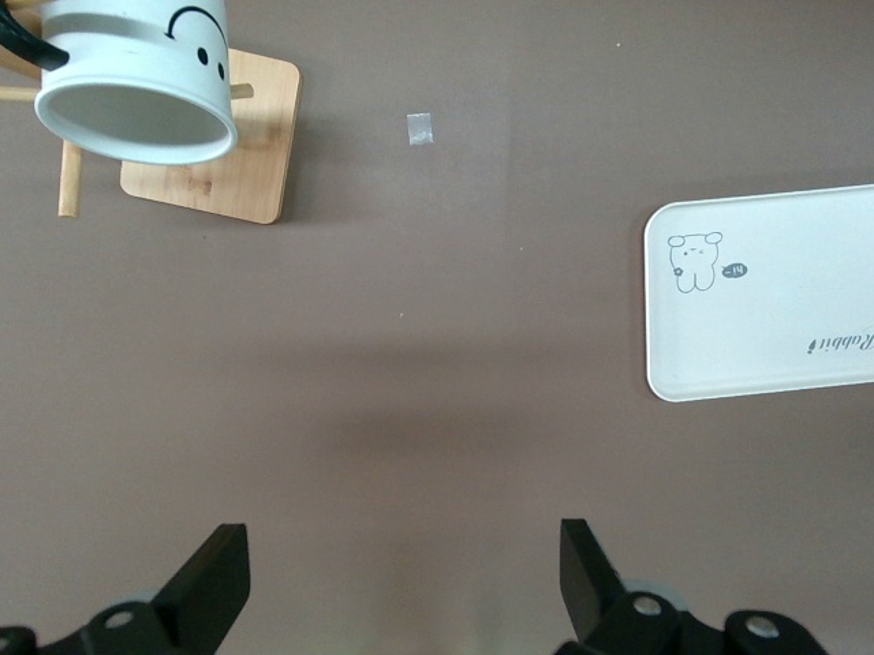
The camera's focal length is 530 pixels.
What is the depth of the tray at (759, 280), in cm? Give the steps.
True span ≈ 21.8 cm
Edge pixels: (752, 197), (770, 390)
Span in the image = √((770 - 752)² + (390 - 197)²) = 194 px
Distance from the camera = focal length · true span / span in the image = 530 · 21.8 / 194 = 59.6 cm
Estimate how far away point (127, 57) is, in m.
0.251
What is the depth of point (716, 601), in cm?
65.1
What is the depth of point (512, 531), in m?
0.628
